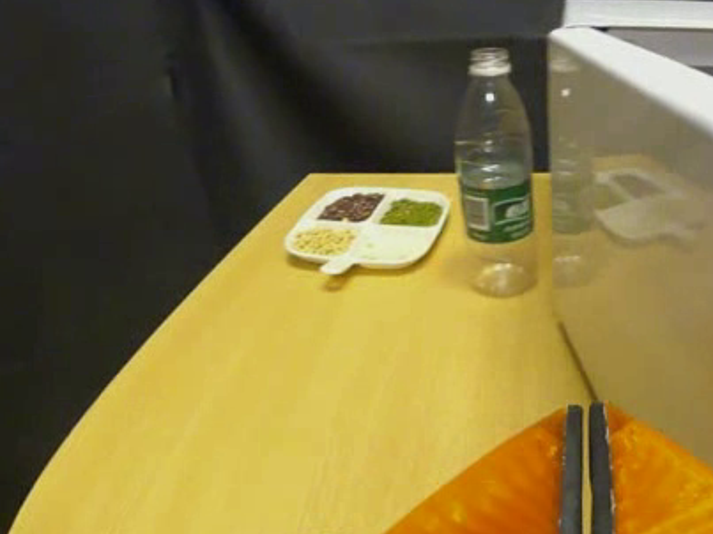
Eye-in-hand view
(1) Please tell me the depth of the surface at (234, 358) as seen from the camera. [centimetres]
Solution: 42.8 centimetres
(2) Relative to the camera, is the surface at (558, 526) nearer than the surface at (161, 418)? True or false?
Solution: True
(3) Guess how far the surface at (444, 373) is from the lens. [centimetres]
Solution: 38.0 centimetres
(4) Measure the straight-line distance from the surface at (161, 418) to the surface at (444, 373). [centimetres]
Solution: 20.7 centimetres
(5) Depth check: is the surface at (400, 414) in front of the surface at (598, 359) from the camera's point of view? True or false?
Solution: False
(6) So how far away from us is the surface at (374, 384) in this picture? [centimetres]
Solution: 38.1 centimetres
